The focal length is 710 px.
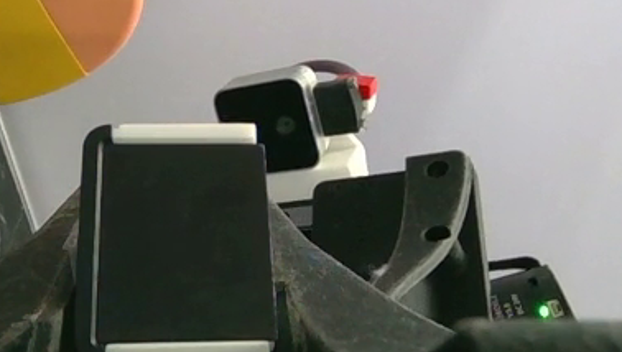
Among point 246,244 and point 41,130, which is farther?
point 41,130

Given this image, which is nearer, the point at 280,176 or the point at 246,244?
the point at 246,244

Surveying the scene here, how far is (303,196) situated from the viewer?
0.302 m

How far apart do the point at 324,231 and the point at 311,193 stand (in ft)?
0.110

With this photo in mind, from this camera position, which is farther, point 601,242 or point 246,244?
point 601,242

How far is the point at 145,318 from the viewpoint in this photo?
0.079 m

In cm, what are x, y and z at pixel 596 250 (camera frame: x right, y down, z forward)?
(29.3, 7.6, 81.3)

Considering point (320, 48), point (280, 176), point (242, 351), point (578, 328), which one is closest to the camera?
point (578, 328)

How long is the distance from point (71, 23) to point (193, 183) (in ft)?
1.488

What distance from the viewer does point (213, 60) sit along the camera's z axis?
0.776 m

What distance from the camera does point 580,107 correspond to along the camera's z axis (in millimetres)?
777

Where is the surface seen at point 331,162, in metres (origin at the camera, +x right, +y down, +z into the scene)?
(0.008, -0.006, 0.308)

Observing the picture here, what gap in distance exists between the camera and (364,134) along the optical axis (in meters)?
0.791

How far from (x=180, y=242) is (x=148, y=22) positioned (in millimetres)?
727

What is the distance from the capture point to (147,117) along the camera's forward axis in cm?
79.3

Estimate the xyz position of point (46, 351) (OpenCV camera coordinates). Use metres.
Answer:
(-0.027, 0.018, 0.070)

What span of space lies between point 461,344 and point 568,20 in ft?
2.550

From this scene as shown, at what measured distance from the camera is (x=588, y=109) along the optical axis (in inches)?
30.58

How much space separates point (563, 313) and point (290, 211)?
0.389 feet

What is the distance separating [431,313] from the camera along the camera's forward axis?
238 mm

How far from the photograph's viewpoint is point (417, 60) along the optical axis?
770 millimetres

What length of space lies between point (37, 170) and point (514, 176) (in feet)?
1.752

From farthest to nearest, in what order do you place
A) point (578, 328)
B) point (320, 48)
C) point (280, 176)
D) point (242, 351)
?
point (320, 48)
point (280, 176)
point (242, 351)
point (578, 328)
